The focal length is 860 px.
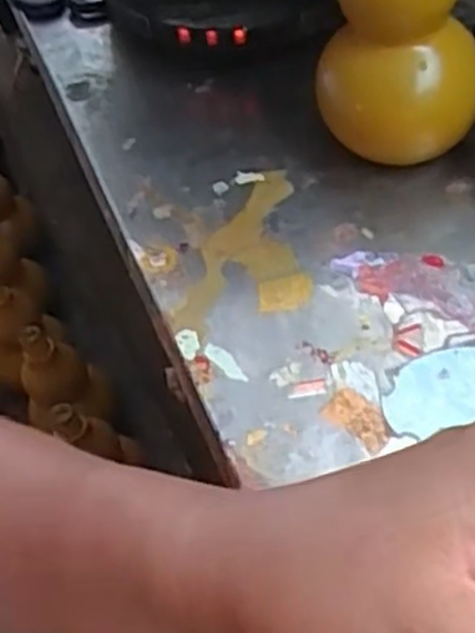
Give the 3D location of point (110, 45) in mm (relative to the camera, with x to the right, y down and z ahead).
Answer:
(-93, -203, 658)

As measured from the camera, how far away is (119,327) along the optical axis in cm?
116.1

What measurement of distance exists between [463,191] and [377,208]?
0.176 ft

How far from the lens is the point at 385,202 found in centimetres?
51.4

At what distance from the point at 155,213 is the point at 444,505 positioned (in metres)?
0.376

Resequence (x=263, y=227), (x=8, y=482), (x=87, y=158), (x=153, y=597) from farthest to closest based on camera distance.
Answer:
1. (x=87, y=158)
2. (x=263, y=227)
3. (x=8, y=482)
4. (x=153, y=597)

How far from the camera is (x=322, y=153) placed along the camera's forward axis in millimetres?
554

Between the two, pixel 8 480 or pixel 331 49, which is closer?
pixel 8 480

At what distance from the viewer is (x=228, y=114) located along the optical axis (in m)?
0.590

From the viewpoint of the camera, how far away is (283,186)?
1.754 ft

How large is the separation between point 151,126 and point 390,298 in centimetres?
21.7

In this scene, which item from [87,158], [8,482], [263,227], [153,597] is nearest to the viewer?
[153,597]

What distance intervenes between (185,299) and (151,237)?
0.181 ft

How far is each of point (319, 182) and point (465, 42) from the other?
0.395 feet

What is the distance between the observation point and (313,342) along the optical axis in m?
0.447

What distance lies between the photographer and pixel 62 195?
148.3 cm

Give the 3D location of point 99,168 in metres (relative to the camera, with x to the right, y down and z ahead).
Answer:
(-0.087, -0.094, 0.561)

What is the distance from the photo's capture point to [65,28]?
0.667 m

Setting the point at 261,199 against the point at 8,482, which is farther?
the point at 261,199

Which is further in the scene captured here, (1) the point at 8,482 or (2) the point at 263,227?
(2) the point at 263,227

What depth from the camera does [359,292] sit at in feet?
1.521

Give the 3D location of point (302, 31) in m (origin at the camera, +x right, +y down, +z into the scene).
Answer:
(0.047, -0.201, 0.605)
